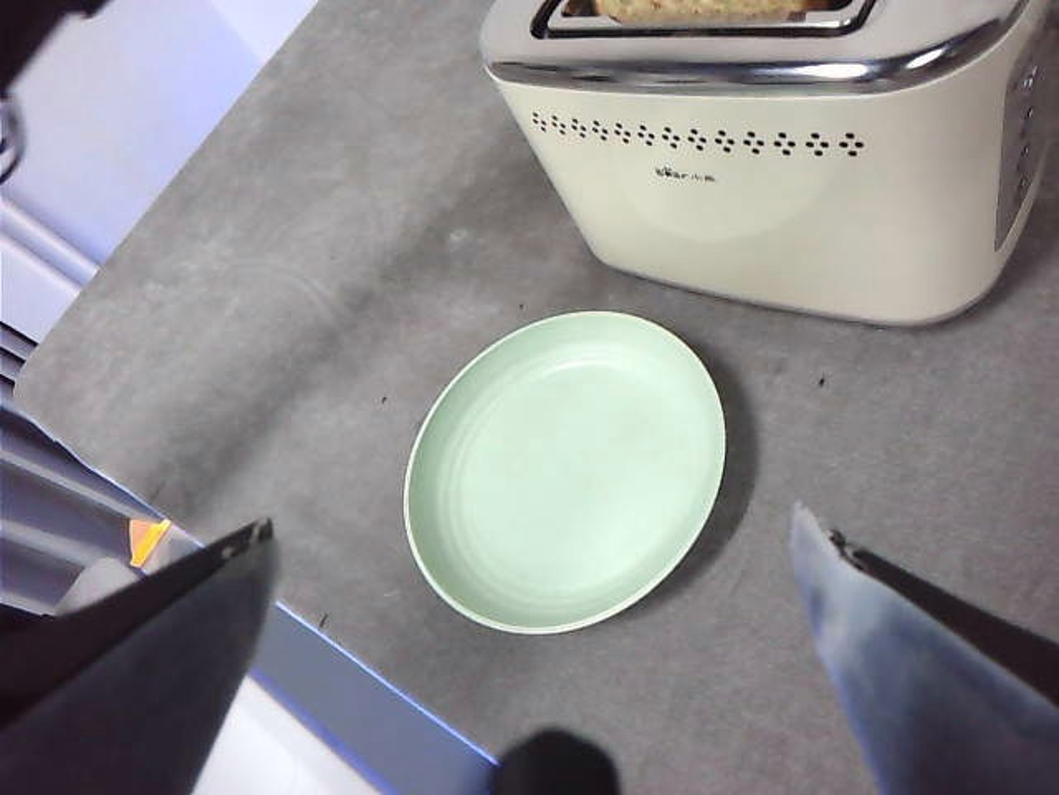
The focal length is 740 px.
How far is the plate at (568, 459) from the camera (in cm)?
41.5
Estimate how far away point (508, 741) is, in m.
0.39
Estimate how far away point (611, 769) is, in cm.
35.8
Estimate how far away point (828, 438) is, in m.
0.39
